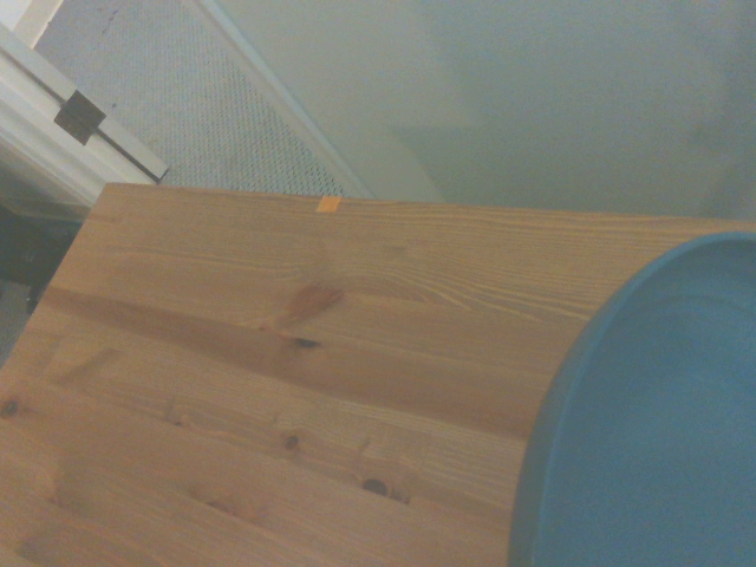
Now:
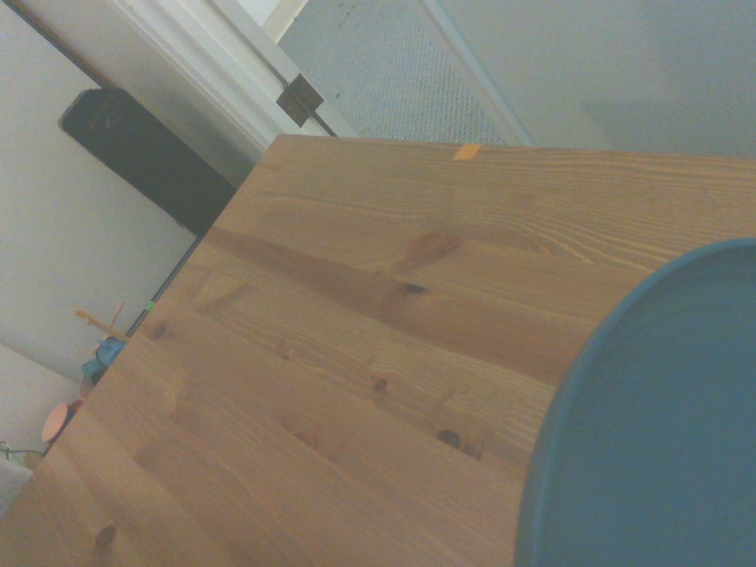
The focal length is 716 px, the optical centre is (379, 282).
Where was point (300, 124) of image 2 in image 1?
[84, 142]
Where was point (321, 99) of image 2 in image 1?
[104, 115]
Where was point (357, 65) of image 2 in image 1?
[131, 72]
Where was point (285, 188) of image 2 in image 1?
[131, 243]
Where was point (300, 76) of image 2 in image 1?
[77, 92]
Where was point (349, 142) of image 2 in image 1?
[194, 192]
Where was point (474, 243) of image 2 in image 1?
[357, 295]
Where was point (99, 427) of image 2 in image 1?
out of view
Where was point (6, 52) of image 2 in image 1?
out of view
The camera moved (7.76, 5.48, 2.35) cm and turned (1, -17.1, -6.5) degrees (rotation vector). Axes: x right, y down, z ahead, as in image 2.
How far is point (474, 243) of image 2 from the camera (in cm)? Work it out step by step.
Match in image 1: (357, 295)
Lens distortion: small
With the camera's turn undone = (357, 295) rotated by (-1, 17.1, 6.5) degrees = (573, 318)
Shift in x = 573 − 474 = 99 px
Pixels from centre = 573 − 379 = 194 px
Depth = (focal length × move right − pixels from centre × move ahead) ÷ shift = (716 × 7.76 − 194 × 2.35) ÷ 99 = (5556.16 − 455.9) ÷ 99 = 5100.26 ÷ 99 = 51.5 cm
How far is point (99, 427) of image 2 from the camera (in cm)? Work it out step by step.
Match in image 1: out of view, so can't triangulate
Depth ≈ 69.6 cm
